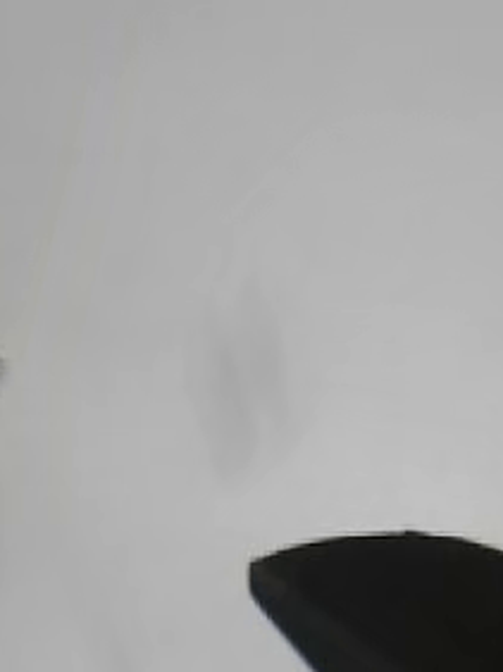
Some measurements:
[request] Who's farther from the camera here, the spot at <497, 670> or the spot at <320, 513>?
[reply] spot at <320, 513>
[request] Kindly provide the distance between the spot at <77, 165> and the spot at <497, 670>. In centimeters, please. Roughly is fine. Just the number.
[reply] 33
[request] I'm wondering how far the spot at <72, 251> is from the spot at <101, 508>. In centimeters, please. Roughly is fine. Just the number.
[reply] 9
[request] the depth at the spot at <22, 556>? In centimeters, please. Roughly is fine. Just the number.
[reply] 43
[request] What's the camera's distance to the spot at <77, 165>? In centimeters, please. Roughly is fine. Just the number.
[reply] 40
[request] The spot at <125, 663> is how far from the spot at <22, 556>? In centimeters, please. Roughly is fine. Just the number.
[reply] 5
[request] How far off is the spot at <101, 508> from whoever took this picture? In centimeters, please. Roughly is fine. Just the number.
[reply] 41
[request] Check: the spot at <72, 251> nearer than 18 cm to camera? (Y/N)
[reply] N
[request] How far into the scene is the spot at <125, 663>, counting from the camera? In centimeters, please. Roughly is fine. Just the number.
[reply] 41
